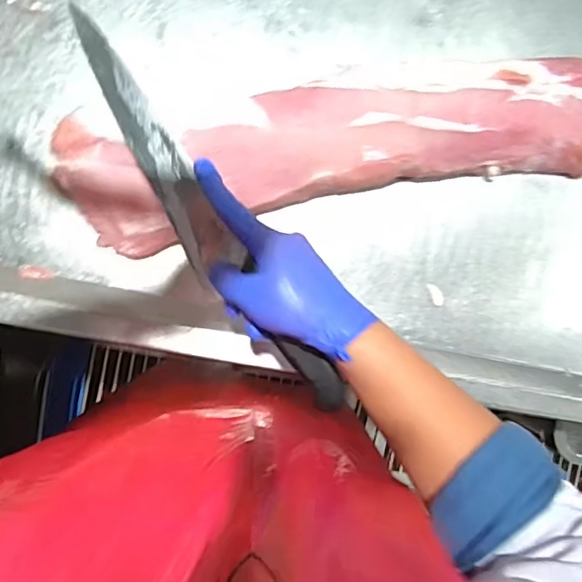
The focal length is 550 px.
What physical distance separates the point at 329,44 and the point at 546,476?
0.44 m

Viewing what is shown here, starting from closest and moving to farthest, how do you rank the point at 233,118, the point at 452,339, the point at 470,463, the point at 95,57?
the point at 470,463
the point at 95,57
the point at 233,118
the point at 452,339

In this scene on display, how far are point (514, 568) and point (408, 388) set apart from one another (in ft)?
0.43

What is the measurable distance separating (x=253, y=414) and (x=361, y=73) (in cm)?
33.4

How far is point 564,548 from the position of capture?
1.018 feet

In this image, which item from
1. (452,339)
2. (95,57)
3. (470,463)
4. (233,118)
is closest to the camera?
(470,463)

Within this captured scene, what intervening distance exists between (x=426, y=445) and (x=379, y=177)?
0.27m

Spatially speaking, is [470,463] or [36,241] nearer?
[470,463]

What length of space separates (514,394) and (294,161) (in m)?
0.32

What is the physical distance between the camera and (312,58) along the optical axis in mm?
543

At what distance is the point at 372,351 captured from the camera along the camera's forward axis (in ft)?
1.28

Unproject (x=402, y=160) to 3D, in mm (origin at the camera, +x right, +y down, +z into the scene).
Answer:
(109, -126, 529)

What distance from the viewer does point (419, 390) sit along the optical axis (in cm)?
37.7

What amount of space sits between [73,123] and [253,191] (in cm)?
16.1

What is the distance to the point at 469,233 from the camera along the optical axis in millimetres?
562

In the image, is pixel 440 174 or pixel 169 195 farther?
pixel 440 174

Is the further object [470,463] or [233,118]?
[233,118]

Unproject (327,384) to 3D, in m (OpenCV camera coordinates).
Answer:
(0.030, 0.075, 0.433)

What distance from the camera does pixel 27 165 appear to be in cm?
54.4

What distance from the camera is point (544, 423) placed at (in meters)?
0.70

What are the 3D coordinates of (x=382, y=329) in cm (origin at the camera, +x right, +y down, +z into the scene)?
(6.7, 2.9, 39.3)

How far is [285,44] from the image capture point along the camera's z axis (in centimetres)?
55.0

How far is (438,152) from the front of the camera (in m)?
0.53
